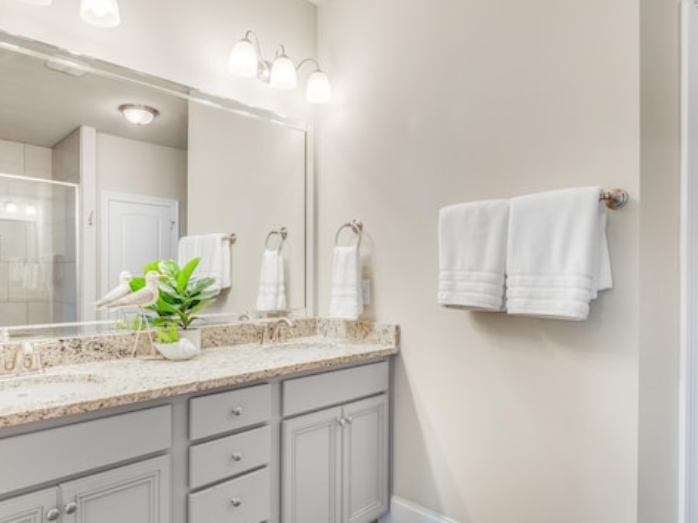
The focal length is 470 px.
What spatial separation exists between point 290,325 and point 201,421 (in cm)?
98

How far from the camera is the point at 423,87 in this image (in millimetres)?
2095

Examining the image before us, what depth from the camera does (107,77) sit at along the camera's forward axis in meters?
1.80

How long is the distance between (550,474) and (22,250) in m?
2.01

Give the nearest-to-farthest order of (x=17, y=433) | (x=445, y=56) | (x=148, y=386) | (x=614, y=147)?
(x=17, y=433), (x=148, y=386), (x=614, y=147), (x=445, y=56)

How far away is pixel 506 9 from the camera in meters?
1.85

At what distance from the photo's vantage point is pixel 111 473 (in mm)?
1249

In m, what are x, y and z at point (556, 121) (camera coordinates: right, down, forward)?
(0.73, -0.49, 1.71)

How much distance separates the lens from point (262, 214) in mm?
2362

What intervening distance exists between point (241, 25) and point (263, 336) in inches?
58.7

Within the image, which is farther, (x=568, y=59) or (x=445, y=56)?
(x=445, y=56)

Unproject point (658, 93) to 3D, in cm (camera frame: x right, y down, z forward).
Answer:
(99, -54, 158)

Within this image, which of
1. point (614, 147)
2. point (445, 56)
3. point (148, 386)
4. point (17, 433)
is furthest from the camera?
point (445, 56)

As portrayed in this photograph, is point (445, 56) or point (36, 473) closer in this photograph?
point (36, 473)

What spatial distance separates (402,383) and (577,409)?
0.74 m

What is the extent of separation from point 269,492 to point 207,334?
75cm

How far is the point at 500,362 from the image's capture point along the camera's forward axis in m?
1.83

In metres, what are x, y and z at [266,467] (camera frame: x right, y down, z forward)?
(-0.29, 0.73, 1.64)

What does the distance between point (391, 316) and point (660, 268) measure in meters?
1.05

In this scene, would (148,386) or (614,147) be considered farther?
(614,147)

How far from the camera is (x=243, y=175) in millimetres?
2306

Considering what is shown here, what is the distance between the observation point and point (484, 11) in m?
1.91

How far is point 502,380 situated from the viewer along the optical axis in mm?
1819
